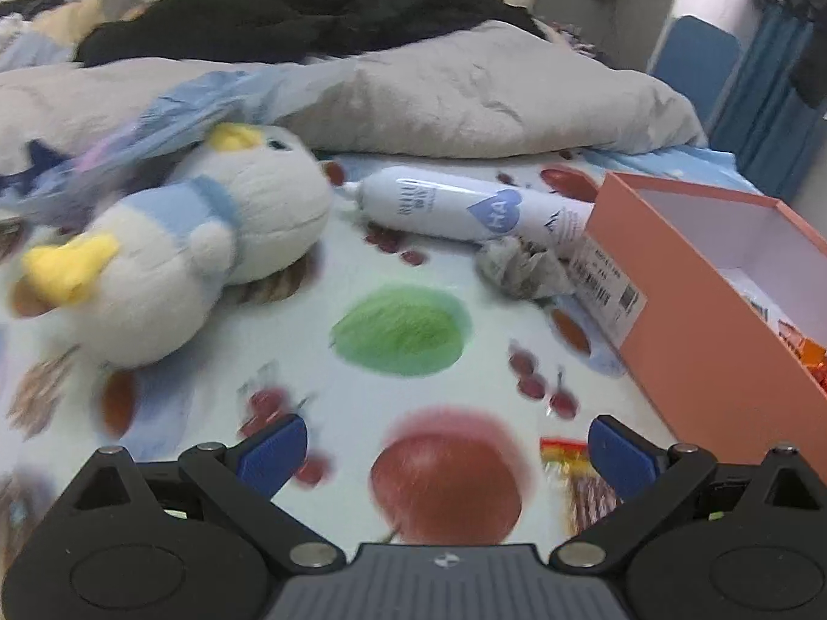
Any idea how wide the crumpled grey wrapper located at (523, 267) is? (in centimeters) Close to 4.8 cm.
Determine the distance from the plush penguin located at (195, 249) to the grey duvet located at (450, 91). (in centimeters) I'd say 44.9 cm.
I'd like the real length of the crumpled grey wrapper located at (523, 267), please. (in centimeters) Somewhere around 8.4 cm.
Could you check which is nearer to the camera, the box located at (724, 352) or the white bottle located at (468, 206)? The box.
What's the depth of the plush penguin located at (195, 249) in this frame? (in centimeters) Somewhere near 22.0 cm.
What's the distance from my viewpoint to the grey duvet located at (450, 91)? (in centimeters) 55.6 cm, roughly.
